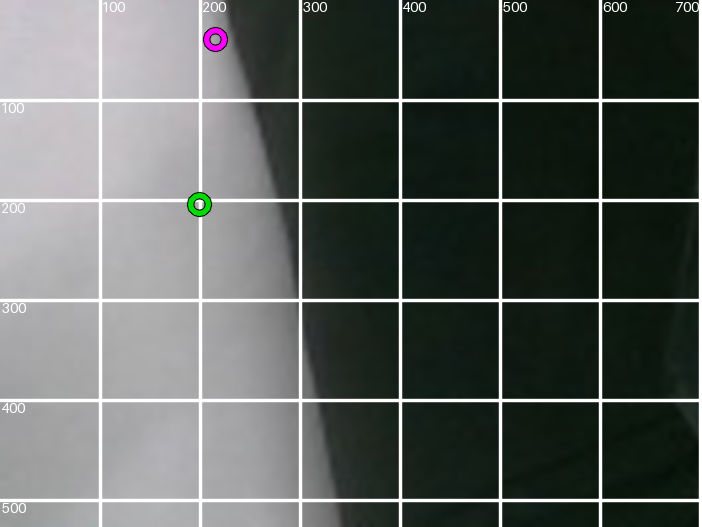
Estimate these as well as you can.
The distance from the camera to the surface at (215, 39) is 17.8 centimetres.
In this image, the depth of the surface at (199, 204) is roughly 16.5 centimetres.
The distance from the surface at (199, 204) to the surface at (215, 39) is 3.0 centimetres.
